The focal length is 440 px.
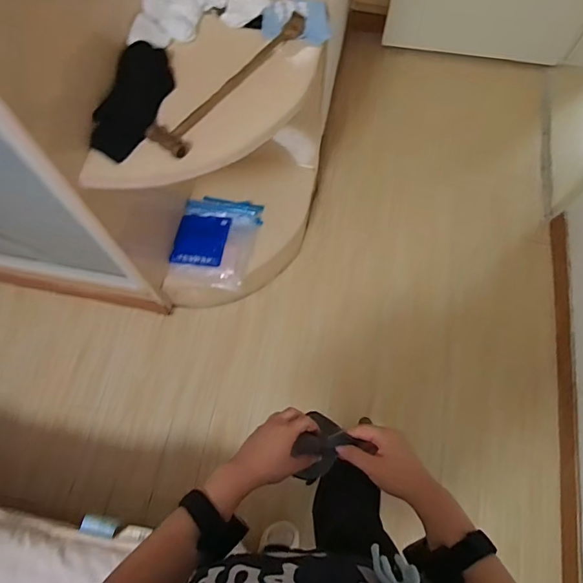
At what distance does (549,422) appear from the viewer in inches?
55.14

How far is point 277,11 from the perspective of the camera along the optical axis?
992mm

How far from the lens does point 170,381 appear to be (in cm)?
149.9

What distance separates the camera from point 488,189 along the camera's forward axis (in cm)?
179.4

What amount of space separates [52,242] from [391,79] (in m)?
1.624

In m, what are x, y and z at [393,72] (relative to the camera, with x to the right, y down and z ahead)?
(0.476, -1.025, 2.044)

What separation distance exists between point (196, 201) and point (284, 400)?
29.38 inches

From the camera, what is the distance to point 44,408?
1.514 meters

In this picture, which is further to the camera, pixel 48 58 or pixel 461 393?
pixel 461 393

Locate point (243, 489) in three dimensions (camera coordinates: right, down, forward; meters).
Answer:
(-0.054, 0.224, 0.496)

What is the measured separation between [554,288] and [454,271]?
36.2 cm

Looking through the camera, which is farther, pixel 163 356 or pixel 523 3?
pixel 523 3

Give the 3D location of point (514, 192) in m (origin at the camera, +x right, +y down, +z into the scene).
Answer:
(0.908, -0.401, 1.779)

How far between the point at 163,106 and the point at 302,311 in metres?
0.848

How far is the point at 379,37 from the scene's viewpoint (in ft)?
6.449

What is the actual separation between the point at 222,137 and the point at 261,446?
65.3 cm

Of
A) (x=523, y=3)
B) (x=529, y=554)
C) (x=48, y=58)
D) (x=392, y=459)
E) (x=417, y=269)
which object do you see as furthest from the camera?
(x=523, y=3)

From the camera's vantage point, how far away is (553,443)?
1.384 metres

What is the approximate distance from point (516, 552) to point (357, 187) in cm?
131.5

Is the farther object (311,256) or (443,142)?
(443,142)

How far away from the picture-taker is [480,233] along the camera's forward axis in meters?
1.697

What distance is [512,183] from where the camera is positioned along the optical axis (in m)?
1.803

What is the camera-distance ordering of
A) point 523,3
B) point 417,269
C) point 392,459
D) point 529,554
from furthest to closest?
point 523,3 > point 417,269 > point 529,554 > point 392,459
